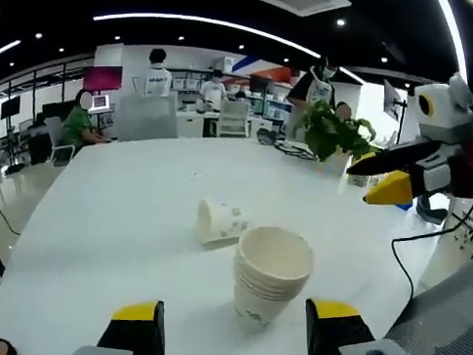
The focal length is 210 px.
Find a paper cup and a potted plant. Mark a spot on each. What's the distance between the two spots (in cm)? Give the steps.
Paper cup: at (220, 220), depth: about 31.8 cm
Potted plant: at (333, 138), depth: about 74.0 cm
Difference in the image plane: about 51.9 cm
Depth difference = 74.0 - 31.8 = 42.2 cm
Distance = sqrt(difference in the image plane^2 + depth difference^2) = sqrt(51.9^2 + 42.2^2) = 66.9 cm
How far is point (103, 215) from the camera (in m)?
0.381
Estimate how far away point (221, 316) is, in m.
0.230
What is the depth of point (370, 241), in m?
0.405
